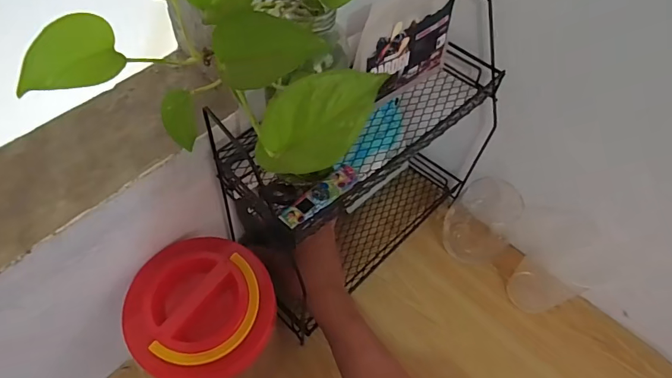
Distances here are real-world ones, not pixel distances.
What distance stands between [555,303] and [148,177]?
0.53m

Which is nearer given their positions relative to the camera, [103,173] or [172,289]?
[103,173]

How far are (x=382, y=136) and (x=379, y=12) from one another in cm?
12.6

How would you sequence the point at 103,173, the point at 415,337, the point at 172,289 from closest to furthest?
the point at 103,173 → the point at 172,289 → the point at 415,337

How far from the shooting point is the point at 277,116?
213mm

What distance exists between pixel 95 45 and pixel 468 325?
521mm

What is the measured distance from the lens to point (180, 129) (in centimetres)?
28.1

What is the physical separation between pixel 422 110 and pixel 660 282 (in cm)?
33.1

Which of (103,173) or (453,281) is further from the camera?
(453,281)

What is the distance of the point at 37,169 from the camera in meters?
0.35

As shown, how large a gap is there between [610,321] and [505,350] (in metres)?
0.14

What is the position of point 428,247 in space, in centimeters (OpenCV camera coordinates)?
(13.1, 8.4, 63.0)

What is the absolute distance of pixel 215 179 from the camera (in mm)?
431

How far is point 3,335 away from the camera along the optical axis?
344 millimetres

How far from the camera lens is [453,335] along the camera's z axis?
1.830ft

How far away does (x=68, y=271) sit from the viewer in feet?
1.14

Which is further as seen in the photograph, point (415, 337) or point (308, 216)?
point (415, 337)

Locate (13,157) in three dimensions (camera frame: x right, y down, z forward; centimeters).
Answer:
(-28.2, -2.8, 35.6)

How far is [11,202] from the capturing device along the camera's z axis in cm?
32.7

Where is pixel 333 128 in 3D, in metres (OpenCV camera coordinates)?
(-0.002, -0.031, 0.223)

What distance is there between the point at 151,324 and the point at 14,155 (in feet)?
0.63

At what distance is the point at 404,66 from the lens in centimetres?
46.3

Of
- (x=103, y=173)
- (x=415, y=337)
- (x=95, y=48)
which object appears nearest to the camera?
(x=95, y=48)
